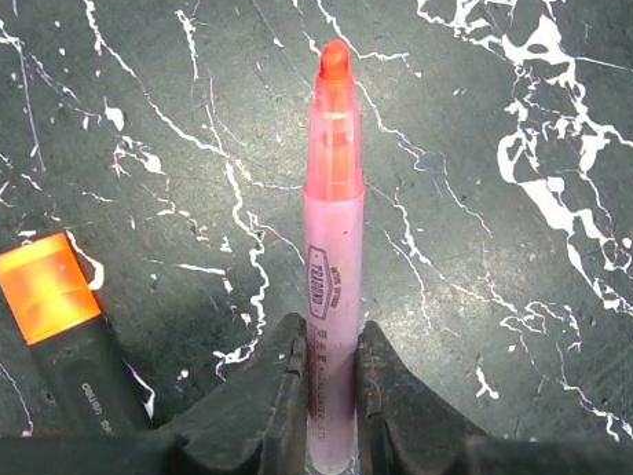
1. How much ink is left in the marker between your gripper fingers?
I can't tell from the photo how much ink it has left.
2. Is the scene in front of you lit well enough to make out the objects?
Yes, the scene is lit well enough to make out the objects clearly.
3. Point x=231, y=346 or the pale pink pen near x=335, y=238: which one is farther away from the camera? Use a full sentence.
Seen from the camera, of point x=231, y=346 and the pale pink pen near x=335, y=238 the further one is point x=231, y=346.
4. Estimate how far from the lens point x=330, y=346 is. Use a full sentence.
By my estimate, point x=330, y=346 is 12.1 centimetres from the camera.
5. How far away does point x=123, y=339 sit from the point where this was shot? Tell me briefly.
The range from the camera to point x=123, y=339 is 22.9 centimetres.
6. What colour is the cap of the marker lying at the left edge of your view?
The cap of that marker is orange.
